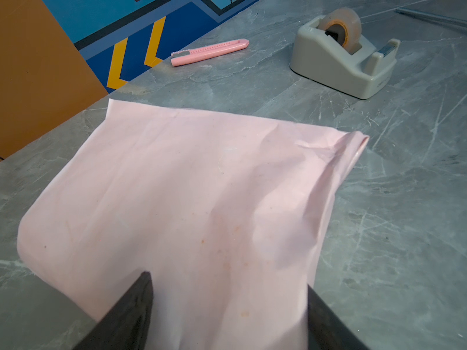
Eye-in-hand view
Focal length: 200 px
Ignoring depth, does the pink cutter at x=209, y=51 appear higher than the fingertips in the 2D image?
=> Yes.
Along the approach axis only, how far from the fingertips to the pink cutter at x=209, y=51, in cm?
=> Something like 34.1 centimeters.
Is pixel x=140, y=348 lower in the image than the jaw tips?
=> Yes.
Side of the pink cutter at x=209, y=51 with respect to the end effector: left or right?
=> Left, no doubt.
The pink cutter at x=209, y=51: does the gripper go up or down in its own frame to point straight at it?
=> Shift up.
